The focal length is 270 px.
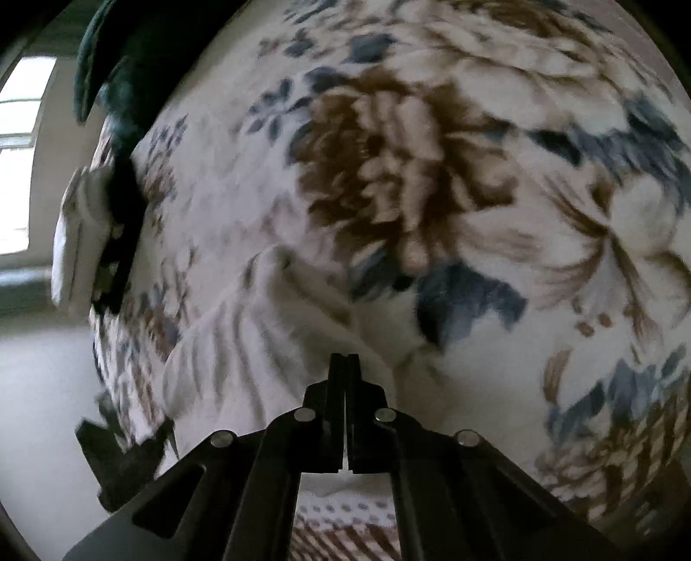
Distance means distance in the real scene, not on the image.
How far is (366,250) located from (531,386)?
13.6cm

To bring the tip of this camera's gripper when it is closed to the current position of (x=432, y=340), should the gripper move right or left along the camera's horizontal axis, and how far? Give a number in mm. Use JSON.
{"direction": "right", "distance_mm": 53}

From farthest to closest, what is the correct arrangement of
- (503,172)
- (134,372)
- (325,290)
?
(134,372) > (325,290) > (503,172)

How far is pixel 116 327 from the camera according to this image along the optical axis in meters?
0.514

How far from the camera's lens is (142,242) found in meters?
0.376

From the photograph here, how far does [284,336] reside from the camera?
149mm

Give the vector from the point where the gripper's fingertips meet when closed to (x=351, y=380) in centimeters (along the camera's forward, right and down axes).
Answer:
(-3.4, 0.2, -0.3)

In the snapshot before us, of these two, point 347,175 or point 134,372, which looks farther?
point 134,372

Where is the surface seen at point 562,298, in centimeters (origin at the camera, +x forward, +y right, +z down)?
(11.2, 12.2, 0.5)

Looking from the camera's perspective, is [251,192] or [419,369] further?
[251,192]

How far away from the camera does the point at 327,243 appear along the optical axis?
18.7 centimetres

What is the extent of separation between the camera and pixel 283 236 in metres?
0.207

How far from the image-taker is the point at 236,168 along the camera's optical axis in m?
0.235

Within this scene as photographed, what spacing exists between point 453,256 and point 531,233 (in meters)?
0.050

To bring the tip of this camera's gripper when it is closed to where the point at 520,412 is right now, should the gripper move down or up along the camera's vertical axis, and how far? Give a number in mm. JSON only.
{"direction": "down", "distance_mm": 38}

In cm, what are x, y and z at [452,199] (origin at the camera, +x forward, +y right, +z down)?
(14.3, 6.5, -5.3)

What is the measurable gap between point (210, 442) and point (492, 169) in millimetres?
183

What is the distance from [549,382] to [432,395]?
76 mm

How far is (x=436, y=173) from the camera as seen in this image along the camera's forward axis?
0.146 m

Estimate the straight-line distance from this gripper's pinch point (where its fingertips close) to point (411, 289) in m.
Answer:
0.062

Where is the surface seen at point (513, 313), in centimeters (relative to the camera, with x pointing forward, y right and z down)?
(12.8, 9.6, 1.4)

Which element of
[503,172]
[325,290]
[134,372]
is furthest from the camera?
[134,372]

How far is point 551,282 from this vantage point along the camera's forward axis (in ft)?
0.379

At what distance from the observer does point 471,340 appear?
141 mm

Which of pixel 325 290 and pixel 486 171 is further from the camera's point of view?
pixel 325 290

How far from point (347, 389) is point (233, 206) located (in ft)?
0.710

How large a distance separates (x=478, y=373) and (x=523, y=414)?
43 mm
